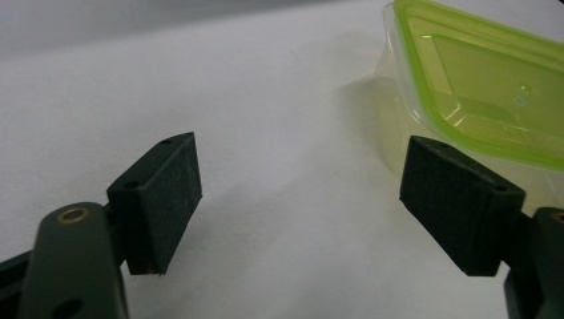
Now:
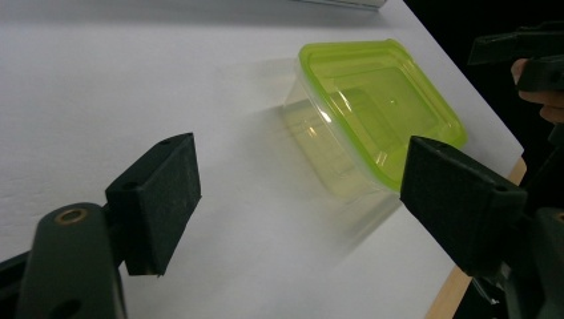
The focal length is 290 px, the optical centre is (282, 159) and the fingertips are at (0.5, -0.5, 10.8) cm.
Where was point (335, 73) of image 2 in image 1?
[440, 32]
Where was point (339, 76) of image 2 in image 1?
[444, 36]
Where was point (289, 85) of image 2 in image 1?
[379, 51]
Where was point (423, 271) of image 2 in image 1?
out of view
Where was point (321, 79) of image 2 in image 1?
[417, 35]
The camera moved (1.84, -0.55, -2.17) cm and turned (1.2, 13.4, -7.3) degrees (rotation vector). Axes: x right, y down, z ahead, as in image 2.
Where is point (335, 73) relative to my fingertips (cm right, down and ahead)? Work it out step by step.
Match in image 1: (440, 32)
Lens distortion: small
Without the rotation = (440, 32) rotated by (-1.2, -13.4, 7.3) degrees = (372, 66)
Parallax in x = 372 - 335 = 37 px
Pixels from centre = 372 - 282 = 90 px
Depth = (focal length * move right - pixels from centre * move ahead) / parallax = (290 * 1.84 - 90 * (-2.17)) / 37 = (533.6 - (-195.3)) / 37 = 728.9 / 37 = 19.7 cm
Right of the camera = (x - centre x) * depth / focal length = (335 - 282) * 19.7 / 290 = 3.6 cm
Down from the camera = (y - centre y) * depth / focal length = (73 - 159) * 19.7 / 290 = -5.8 cm
Offset = (right, down, depth) - fingertips = (3.6, -5.8, 19.7) - (0.5, -0.5, 10.8) = (3.1, -5.3, 8.9) cm
Between the fingers? no
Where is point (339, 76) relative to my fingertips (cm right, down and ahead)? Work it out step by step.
Match in image 1: (444, 36)
Lens distortion: small
Without the rotation = (444, 36) rotated by (-1.2, -13.4, 7.3) degrees = (375, 70)
Parallax in x = 375 - 339 = 36 px
Pixels from centre = 375 - 282 = 93 px
Depth = (focal length * move right - pixels from centre * move ahead) / parallax = (290 * 1.84 - 93 * (-2.17)) / 36 = (533.6 - (-201.81)) / 36 = 735.41 / 36 = 20.4 cm
Right of the camera = (x - centre x) * depth / focal length = (339 - 282) * 20.4 / 290 = 4.0 cm
Down from the camera = (y - centre y) * depth / focal length = (76 - 159) * 20.4 / 290 = -5.8 cm
Offset = (right, down, depth) - fingertips = (4.0, -5.8, 20.4) - (0.5, -0.5, 10.8) = (3.5, -5.3, 9.6) cm
Between the fingers? no
